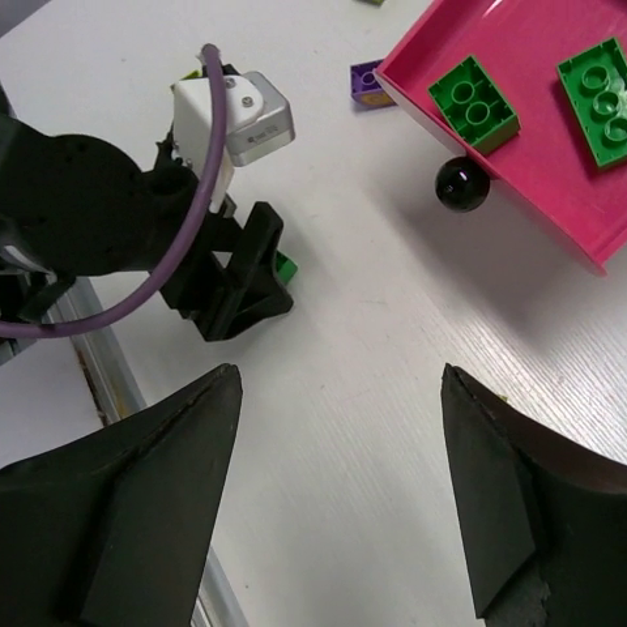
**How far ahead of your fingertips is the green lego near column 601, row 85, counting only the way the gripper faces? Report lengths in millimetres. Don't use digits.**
One hundred seventy-eight millimetres.

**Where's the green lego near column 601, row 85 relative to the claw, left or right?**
Right.

